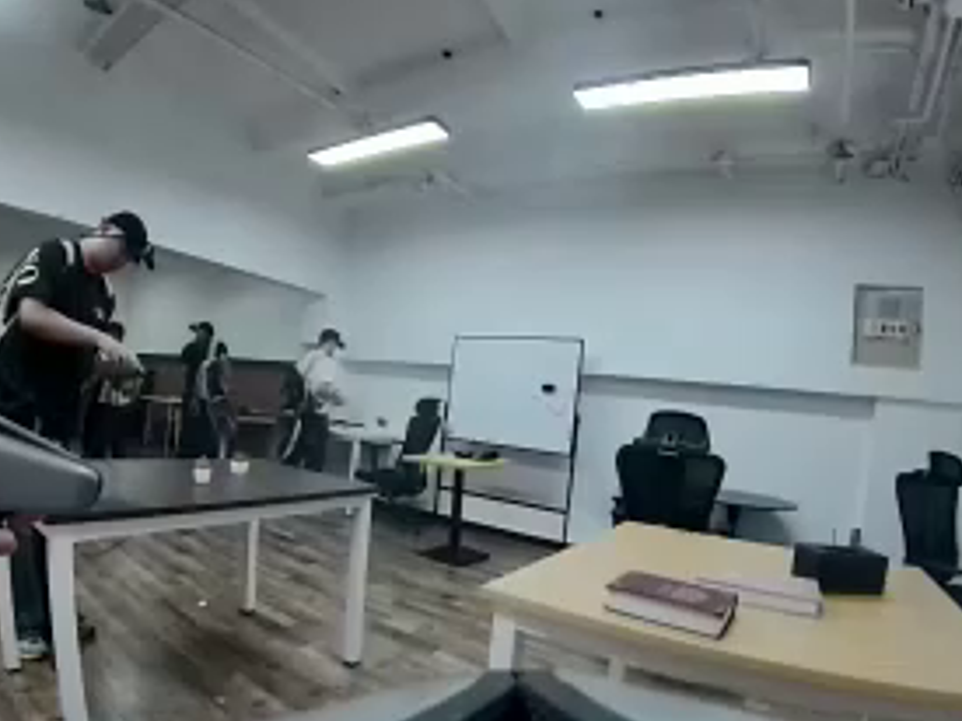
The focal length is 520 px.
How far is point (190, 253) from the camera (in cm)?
397.0
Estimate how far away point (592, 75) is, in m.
3.033
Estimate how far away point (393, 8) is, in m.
2.707
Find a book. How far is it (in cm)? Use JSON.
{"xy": [694, 607], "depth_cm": 86.3}
